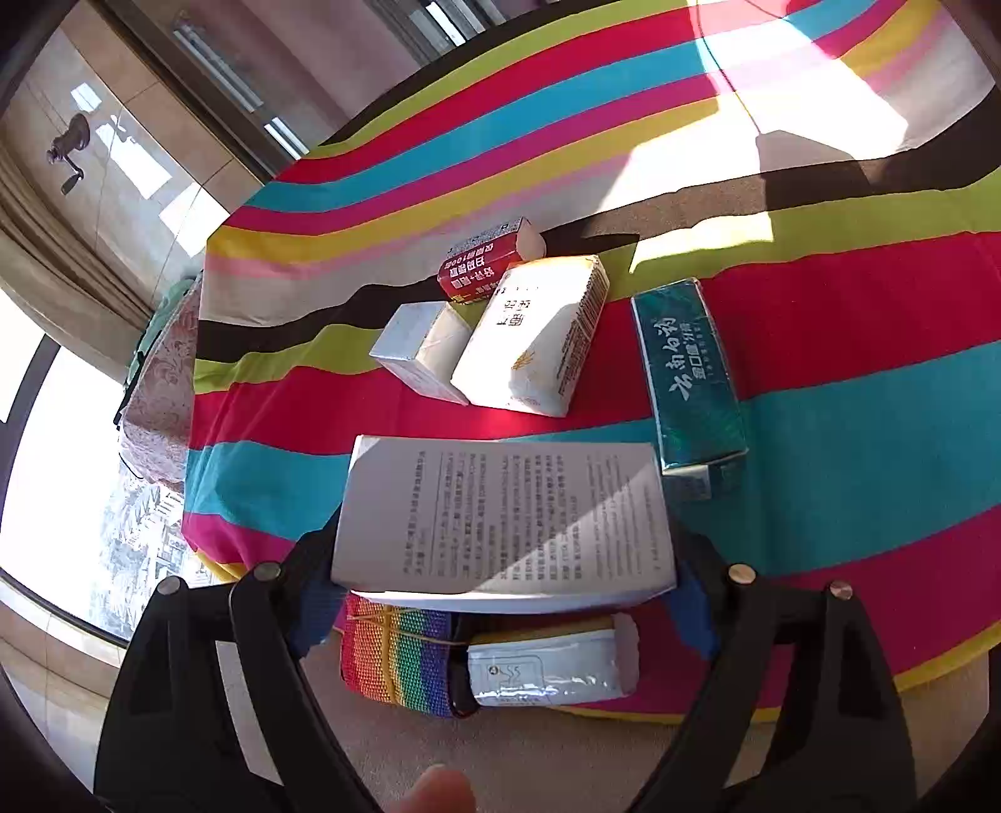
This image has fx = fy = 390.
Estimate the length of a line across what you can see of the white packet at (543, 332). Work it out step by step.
True size ≈ 5.1 cm
Opposite edges: (484, 312), (589, 348)
Size in the image = √((589 - 484)² + (348 - 312)²) = 111 px
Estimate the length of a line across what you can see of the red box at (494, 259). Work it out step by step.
True size ≈ 6.8 cm
Opposite edges: (441, 288), (540, 235)
Size in the image = √((540 - 441)² + (288 - 235)²) = 112 px
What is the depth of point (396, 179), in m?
0.391
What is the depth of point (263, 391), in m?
0.276
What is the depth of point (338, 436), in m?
0.241
